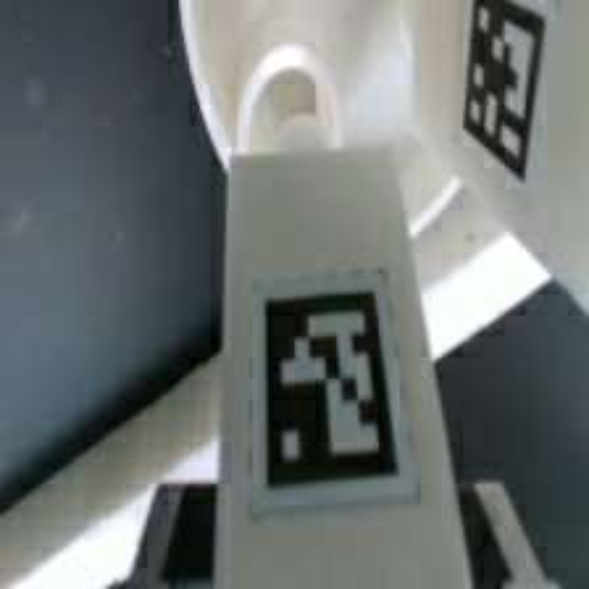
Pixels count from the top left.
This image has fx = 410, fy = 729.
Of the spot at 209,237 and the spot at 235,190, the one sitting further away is the spot at 209,237.
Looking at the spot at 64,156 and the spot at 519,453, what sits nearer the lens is the spot at 64,156.
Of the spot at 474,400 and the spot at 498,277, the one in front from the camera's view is the spot at 498,277.
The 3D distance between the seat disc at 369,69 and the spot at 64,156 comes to 11.0 centimetres.
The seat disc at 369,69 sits 14.5 centimetres from the camera.
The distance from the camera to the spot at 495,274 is 15.2 centimetres.
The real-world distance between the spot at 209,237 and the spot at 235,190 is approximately 8.9 centimetres.
